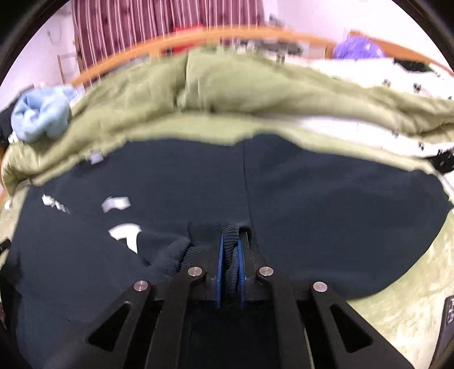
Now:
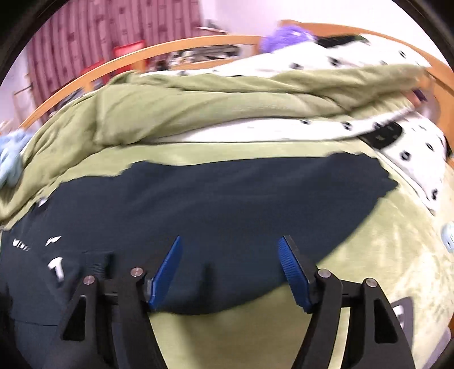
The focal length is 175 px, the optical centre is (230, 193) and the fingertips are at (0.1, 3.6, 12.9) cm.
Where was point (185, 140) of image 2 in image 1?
[293, 123]
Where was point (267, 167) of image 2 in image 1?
[379, 169]
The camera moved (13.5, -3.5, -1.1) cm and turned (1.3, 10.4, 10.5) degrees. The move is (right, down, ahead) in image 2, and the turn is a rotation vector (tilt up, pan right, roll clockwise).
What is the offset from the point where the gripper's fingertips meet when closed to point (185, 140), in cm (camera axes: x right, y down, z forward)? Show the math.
Match in image 1: (293, 123)
Lens distortion: too large to triangulate
Depth by eye ≈ 33.6 cm
Right of the camera ≈ -9.2 cm
Down from the camera ≈ -10.8 cm
Offset = (right, down, depth) - fingertips = (-9.2, -10.8, 33.6) - (0.1, 3.6, 12.9) = (-9.3, -14.4, 20.7) cm
Between the fingers? no
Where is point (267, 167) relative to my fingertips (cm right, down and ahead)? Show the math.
Match in image 1: (379, 169)
Lens distortion: too large to triangulate
Depth by eye ≈ 25.9 cm
Right of the camera = (x - centre x) * depth / focal length = (267 - 230) * 25.9 / 175 = 5.5 cm
Down from the camera = (y - centre y) * depth / focal length = (167 - 193) * 25.9 / 175 = -3.8 cm
Offset = (right, down, depth) - fingertips = (5.5, -3.8, 25.9) - (0.1, 3.6, 12.9) = (5.4, -7.4, 13.0) cm
Between the fingers? no
